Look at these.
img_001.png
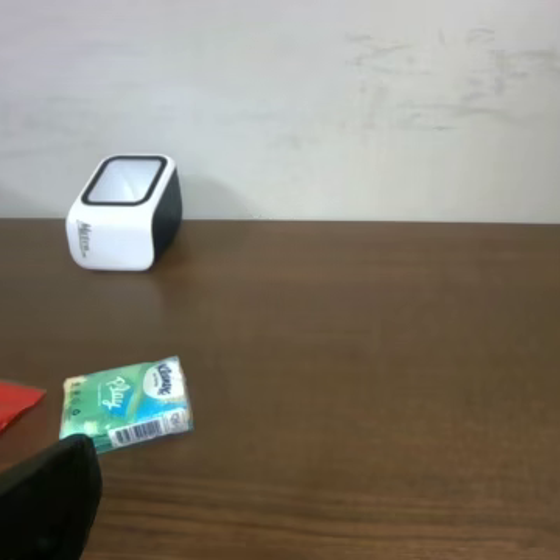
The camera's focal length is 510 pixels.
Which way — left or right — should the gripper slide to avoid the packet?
right
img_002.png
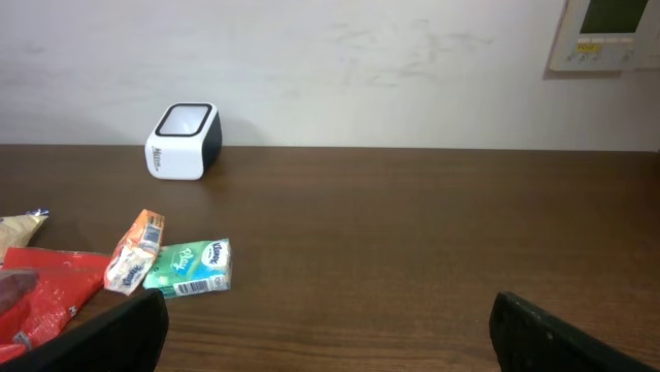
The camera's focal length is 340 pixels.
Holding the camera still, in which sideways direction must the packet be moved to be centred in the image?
right
